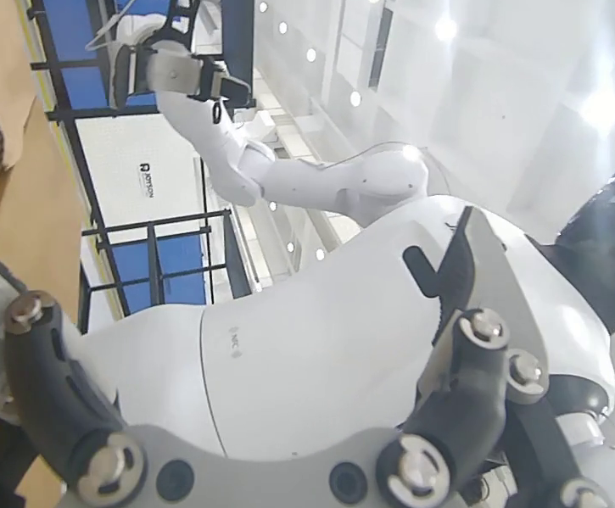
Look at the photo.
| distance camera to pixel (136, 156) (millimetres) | 3173 |
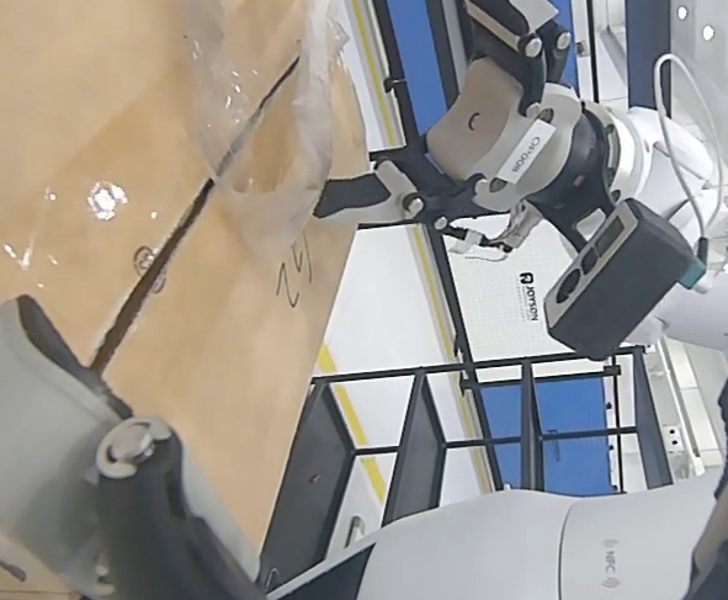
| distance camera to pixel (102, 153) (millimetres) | 167 |
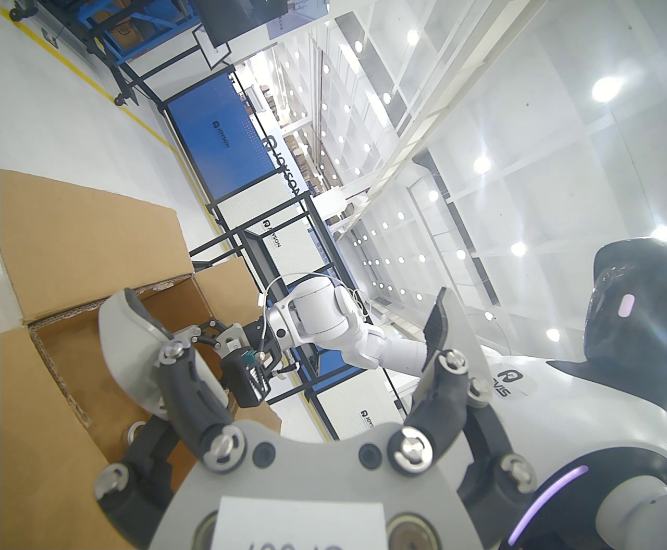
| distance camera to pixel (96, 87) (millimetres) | 1824 |
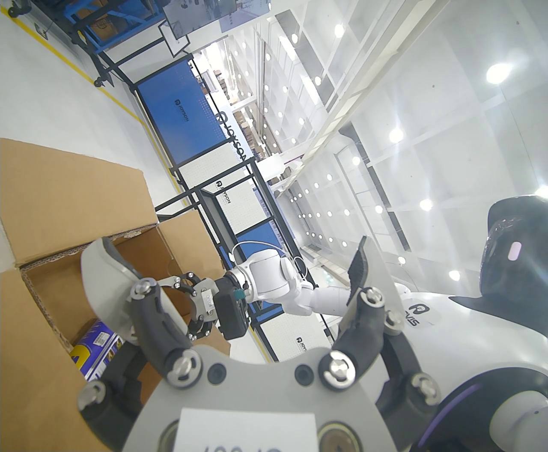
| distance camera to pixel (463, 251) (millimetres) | 4808 |
